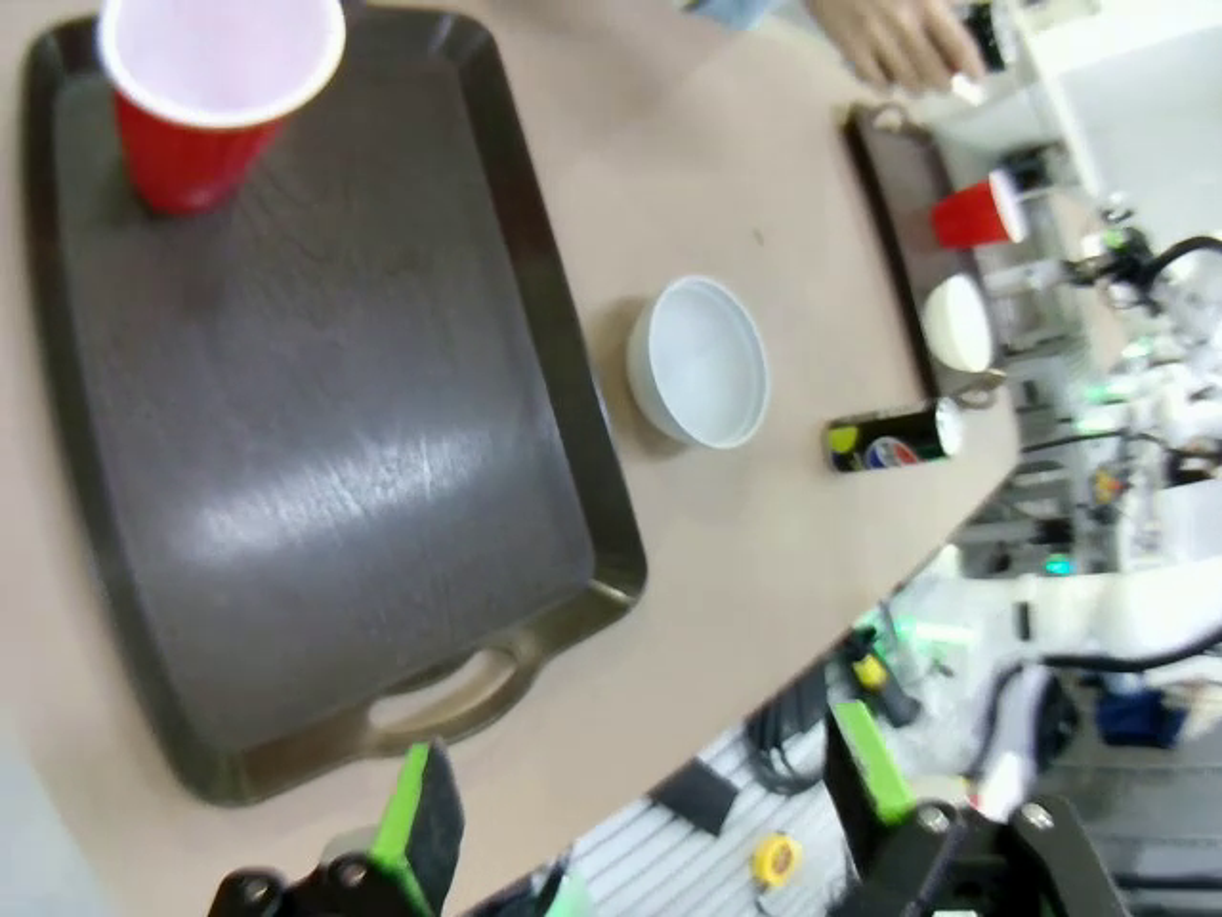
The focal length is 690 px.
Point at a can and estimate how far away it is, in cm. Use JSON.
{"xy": [919, 434], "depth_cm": 47.8}
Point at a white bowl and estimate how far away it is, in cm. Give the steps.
Position in the image: (697, 363)
Edge pixels: (698, 277), (698, 444)
Span in the image = 444 - 277 = 167 px
Real span ~ 11.5 cm
Depth = focal length * real span / span in the image = 690 * 11.5 / 167 = 47.5 cm
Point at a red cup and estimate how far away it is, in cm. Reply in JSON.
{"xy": [982, 214], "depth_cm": 75.6}
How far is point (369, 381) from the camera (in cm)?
34.4
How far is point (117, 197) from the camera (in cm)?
26.0
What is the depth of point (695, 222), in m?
0.51
